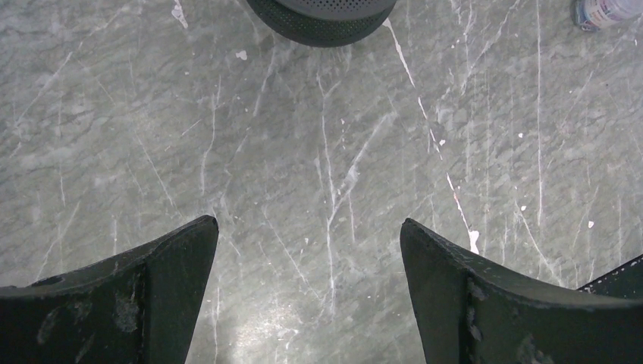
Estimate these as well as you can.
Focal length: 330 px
What is the true 3D distance from pixel x=42, y=65 to pixel x=419, y=67?
Answer:
My estimate is 41.6 centimetres.
Is pixel x=529, y=169 more than 20 centimetres from where the picture was taken? Write 1 for yes and 0 for no.
Answer:
1
What's the camera depth reading for pixel x=361, y=23?
Answer:
Looks like 37.8 centimetres.
Pixel x=452, y=21 — depth?
Answer:
41.0 centimetres.
Depth reading at pixel x=42, y=65?
Answer:
Pixel x=42, y=65 sits about 33.4 centimetres away.
Measure the straight-line distance from pixel x=361, y=23 to pixel x=376, y=214.
Answer:
About 22.4 centimetres.
